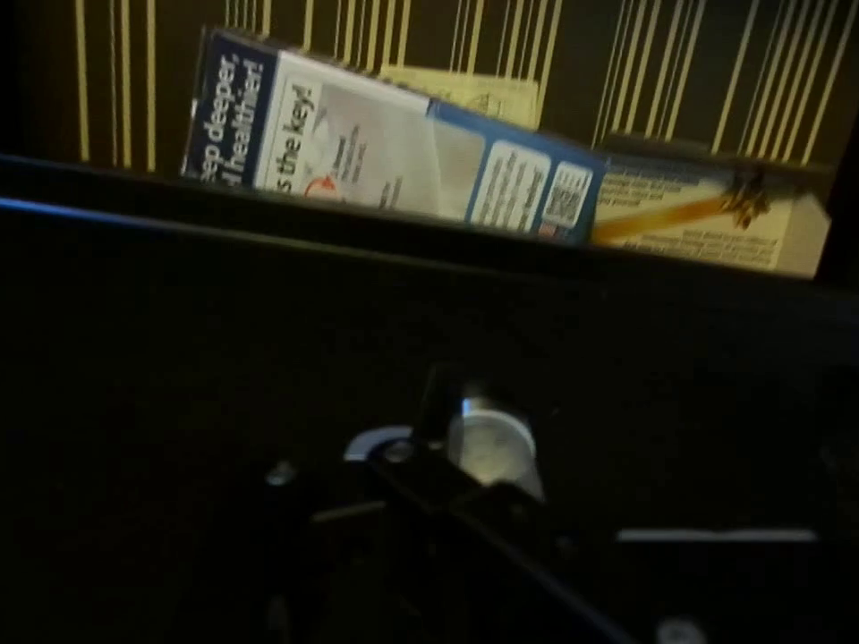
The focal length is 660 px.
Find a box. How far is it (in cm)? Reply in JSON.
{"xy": [310, 131], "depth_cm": 28.8}
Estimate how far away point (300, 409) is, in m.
0.282
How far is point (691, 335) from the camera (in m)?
0.300
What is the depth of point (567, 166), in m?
0.307
